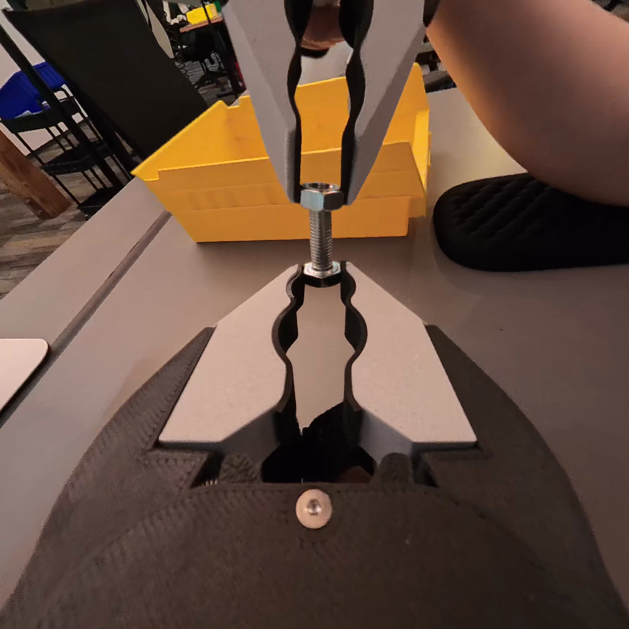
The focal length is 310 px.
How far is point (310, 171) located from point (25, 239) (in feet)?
9.927

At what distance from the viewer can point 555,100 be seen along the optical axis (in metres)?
0.195

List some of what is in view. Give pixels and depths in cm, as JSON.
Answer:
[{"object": "silver nut", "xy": [322, 199], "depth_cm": 11.4}, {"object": "yellow bin", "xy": [235, 181], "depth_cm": 29.3}, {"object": "grey table", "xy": [513, 344], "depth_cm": 21.3}, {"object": "silver bolt", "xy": [321, 240], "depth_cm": 13.1}]

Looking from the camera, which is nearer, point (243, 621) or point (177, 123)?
point (243, 621)

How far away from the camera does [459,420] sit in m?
0.068

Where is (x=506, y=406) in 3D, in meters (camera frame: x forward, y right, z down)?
(0.071, 0.044, 0.021)

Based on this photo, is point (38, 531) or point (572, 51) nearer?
point (572, 51)

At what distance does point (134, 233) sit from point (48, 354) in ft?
0.672

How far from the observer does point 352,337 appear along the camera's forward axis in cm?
10.8

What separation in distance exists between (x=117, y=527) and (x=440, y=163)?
0.448 metres

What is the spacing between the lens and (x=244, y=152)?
18.75 inches

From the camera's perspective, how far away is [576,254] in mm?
232

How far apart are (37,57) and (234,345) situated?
5.749 meters

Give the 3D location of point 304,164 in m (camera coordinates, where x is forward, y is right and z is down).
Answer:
(0.260, -0.008, -0.131)

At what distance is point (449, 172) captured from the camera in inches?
14.35

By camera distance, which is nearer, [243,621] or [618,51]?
[243,621]

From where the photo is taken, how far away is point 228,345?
0.295 ft

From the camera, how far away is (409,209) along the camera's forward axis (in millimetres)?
277
